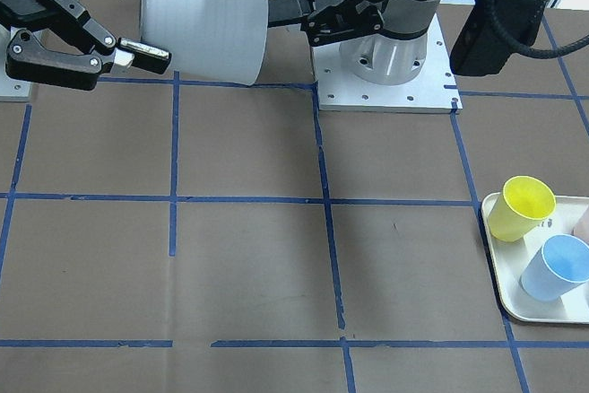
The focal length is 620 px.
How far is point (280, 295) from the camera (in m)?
0.897
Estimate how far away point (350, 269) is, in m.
0.924
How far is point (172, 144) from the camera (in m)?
1.024
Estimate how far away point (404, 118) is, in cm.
107.8
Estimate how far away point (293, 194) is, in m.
0.986
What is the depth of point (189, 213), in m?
0.954
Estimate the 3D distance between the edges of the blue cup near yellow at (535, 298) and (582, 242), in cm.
9.9
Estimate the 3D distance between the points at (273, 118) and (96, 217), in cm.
34.6
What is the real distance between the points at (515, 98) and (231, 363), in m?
0.712
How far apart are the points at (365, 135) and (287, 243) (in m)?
0.254
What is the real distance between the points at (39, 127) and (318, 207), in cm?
47.4
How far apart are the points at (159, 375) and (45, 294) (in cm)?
20.2
